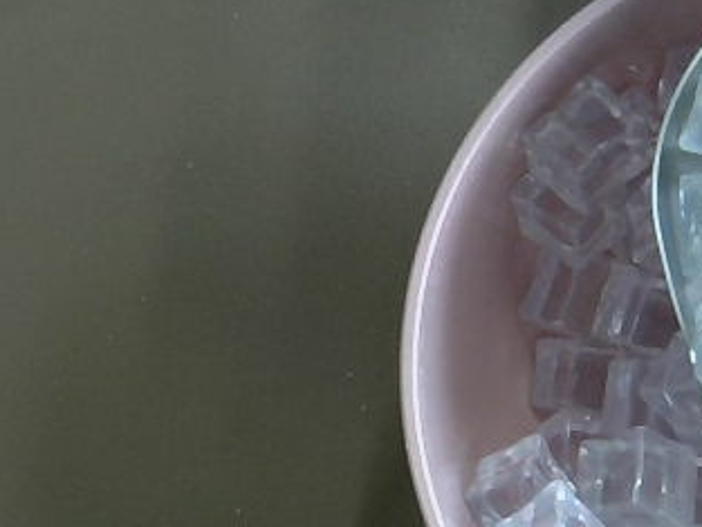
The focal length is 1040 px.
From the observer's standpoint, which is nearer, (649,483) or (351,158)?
(649,483)

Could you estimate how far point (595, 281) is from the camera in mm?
276

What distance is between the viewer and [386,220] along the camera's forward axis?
12.89 inches

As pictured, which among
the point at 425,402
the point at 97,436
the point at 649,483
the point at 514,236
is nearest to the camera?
the point at 425,402

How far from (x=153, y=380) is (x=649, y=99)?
0.166 m

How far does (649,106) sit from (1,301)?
20.2 centimetres

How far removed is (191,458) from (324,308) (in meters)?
0.062

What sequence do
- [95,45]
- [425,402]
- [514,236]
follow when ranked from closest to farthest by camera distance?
1. [425,402]
2. [514,236]
3. [95,45]

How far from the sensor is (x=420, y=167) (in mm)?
330

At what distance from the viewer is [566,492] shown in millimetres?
246

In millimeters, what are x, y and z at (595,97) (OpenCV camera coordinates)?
(61, -41, 264)

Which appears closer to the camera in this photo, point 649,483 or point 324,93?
point 649,483

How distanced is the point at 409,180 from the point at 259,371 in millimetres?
76

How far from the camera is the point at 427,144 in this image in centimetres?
33.1

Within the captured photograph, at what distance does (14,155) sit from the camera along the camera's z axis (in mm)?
333

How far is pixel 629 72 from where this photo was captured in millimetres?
268

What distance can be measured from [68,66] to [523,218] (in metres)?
0.157

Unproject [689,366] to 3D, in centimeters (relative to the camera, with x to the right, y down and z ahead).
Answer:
(8.3, 2.5, 25.6)

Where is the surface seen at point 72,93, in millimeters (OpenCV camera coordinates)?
(-90, -55, 336)

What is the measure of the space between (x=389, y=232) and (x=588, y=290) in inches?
2.88

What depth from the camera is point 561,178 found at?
0.266m

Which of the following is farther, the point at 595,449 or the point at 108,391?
the point at 108,391

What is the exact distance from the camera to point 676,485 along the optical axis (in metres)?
0.255
